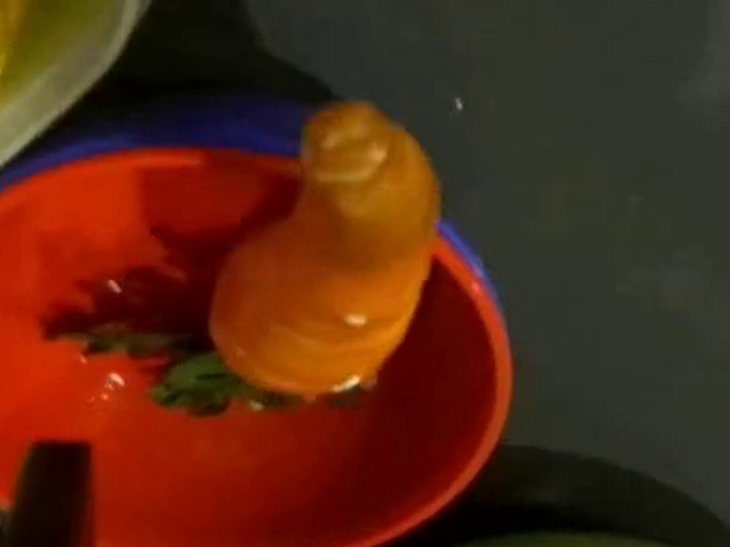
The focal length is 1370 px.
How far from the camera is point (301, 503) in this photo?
1.173 feet

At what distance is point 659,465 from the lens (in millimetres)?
412

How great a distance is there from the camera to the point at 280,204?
12.98 inches

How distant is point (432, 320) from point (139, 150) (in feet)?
0.30

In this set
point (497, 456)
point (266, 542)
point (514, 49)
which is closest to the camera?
point (514, 49)

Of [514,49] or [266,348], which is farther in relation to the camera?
[514,49]

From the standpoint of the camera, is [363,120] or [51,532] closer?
[51,532]

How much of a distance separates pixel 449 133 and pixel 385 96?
0.061 feet

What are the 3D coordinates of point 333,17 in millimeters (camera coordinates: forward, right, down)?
(310, -8, -57)

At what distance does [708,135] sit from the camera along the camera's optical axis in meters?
0.33

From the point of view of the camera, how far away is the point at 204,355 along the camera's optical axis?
0.36m

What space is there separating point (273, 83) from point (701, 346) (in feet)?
0.46

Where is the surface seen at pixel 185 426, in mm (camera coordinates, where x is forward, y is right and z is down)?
(371, -49, 42)

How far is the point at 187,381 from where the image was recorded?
0.36m

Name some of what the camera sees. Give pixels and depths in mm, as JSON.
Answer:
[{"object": "red bowl", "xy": [228, 504], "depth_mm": 360}, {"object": "carrot", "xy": [338, 252], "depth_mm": 207}]

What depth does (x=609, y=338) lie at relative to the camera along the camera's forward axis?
377mm

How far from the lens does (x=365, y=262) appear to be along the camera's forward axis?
8.20 inches

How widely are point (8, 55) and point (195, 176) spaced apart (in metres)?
0.08
